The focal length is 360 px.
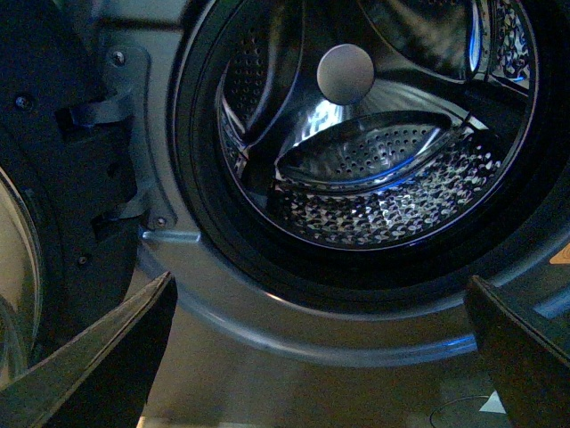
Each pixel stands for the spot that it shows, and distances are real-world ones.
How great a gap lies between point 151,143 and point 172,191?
46mm

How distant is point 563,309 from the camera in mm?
369

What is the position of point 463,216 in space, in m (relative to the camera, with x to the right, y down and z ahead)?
(0.212, -0.003, 0.419)

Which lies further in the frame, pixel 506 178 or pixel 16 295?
pixel 506 178

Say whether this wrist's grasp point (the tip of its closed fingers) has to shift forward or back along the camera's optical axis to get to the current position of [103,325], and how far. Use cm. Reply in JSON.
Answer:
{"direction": "back", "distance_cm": 2.8}

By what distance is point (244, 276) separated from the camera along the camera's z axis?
372 mm

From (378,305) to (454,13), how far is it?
21.09 inches

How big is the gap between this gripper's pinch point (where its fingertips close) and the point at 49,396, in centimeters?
6.7

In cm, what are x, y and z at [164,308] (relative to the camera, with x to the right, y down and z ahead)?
(-3.0, 2.2, 8.9)

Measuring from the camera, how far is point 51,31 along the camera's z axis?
202mm

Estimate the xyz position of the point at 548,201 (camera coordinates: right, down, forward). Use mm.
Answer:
(255, -17, 340)

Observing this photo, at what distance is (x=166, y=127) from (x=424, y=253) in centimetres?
32.0

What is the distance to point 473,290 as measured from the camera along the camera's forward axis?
0.312ft

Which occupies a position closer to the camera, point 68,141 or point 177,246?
point 68,141

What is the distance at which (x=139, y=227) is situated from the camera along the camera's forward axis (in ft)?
1.09

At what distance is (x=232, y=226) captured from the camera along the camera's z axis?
13.76 inches

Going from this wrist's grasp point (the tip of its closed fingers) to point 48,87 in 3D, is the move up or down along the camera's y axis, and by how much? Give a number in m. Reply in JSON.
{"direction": "up", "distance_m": 0.096}

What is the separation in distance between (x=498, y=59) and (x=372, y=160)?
10.51 inches

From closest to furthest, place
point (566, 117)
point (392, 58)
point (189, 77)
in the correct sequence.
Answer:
point (189, 77) → point (566, 117) → point (392, 58)

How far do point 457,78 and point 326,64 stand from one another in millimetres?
255

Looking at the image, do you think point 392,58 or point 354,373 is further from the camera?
point 392,58

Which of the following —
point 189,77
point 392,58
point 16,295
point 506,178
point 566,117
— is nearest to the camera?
point 16,295

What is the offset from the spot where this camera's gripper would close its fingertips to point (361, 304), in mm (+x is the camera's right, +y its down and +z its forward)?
(76, 77, 297)

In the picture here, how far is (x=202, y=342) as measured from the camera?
413 mm

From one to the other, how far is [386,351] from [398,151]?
16.92 inches

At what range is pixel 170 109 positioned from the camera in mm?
276

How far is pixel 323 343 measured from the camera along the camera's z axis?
1.366 feet
